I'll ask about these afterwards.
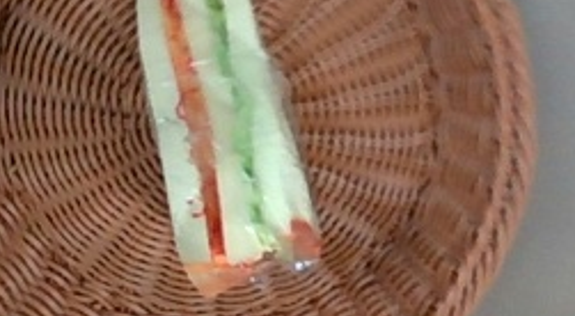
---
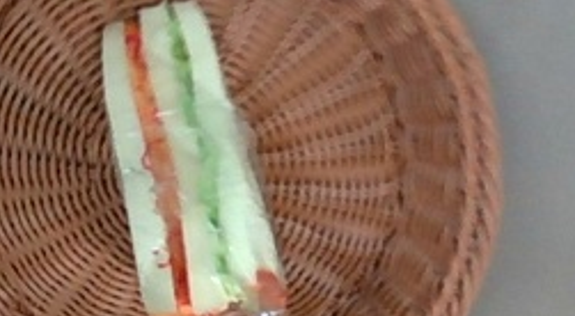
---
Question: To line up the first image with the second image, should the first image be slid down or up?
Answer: Down

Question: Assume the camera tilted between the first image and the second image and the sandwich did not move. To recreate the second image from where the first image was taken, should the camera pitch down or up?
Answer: Up

